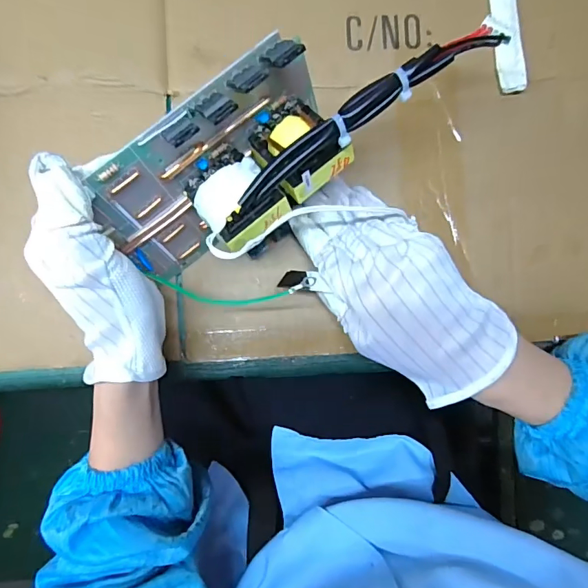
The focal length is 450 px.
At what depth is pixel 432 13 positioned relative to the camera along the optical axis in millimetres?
349

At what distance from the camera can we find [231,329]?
331 mm

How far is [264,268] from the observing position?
336mm

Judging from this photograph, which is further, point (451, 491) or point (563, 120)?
point (451, 491)

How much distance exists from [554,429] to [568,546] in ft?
1.549

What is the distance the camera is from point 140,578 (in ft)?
0.954

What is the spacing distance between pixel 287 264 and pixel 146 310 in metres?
0.115

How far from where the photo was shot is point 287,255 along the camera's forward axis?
0.338 m

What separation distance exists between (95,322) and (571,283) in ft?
1.124

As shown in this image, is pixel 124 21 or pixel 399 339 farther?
pixel 124 21

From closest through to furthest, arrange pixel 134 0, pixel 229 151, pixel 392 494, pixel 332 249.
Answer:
pixel 229 151, pixel 332 249, pixel 134 0, pixel 392 494

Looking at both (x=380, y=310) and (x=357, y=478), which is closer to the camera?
(x=380, y=310)

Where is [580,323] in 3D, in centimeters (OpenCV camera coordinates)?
(21.9, 2.4, 34.4)

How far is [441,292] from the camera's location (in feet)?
0.943

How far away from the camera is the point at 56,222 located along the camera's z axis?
220 millimetres

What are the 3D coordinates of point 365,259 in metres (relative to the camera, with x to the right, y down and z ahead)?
(0.047, -0.022, 0.296)

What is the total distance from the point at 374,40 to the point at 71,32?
0.727ft

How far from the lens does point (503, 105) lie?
349mm

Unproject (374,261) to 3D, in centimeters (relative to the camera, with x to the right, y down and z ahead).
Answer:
(5.2, -2.0, 29.1)

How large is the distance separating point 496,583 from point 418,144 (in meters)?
0.291

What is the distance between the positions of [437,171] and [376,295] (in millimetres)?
131

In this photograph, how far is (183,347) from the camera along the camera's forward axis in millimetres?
333

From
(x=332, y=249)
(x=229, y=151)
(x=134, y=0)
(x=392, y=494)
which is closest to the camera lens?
(x=229, y=151)
